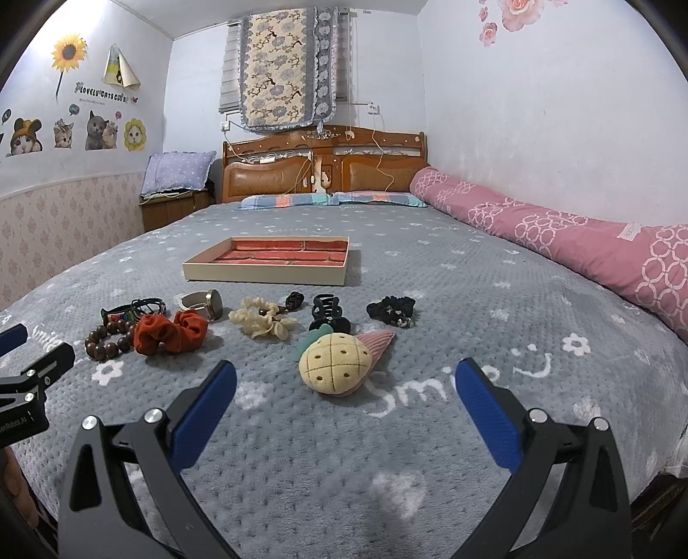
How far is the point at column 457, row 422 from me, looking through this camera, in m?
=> approximately 0.181 m
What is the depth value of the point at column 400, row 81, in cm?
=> approximately 187.0 cm
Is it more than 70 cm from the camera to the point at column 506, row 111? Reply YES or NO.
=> YES
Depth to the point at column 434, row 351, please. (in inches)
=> approximately 10.6 in
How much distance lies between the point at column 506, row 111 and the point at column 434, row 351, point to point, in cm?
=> approximately 137.3 cm
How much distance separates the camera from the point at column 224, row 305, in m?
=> approximately 0.385 m
